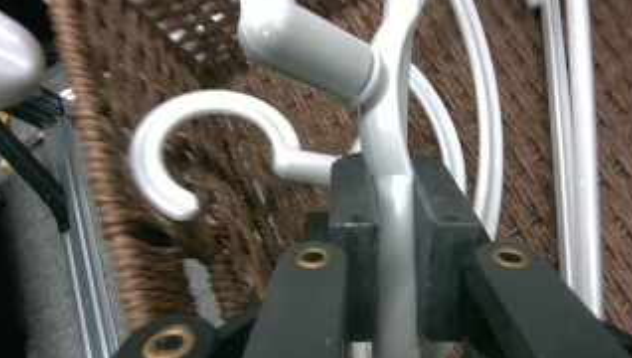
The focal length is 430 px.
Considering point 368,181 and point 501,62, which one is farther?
point 501,62

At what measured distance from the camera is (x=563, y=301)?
0.060 metres

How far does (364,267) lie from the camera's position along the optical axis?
0.080 m

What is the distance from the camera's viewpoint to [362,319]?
0.082m

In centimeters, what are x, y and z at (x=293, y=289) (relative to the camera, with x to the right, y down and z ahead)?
(-0.3, 1.7, 6.6)

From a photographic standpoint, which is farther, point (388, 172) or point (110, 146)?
point (110, 146)

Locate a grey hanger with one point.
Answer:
[390, 70]

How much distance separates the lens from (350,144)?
9.44 inches

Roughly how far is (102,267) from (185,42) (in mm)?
1020

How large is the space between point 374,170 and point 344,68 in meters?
0.024

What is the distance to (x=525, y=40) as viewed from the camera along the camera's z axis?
0.222 m

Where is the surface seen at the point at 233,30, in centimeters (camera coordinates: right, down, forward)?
(-4.9, -8.9, 25.8)

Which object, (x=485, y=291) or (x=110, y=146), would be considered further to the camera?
(x=110, y=146)

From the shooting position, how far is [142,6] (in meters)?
0.227

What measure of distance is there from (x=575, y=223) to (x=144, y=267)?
0.174 meters

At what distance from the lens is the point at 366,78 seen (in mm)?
90

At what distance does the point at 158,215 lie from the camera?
0.512ft
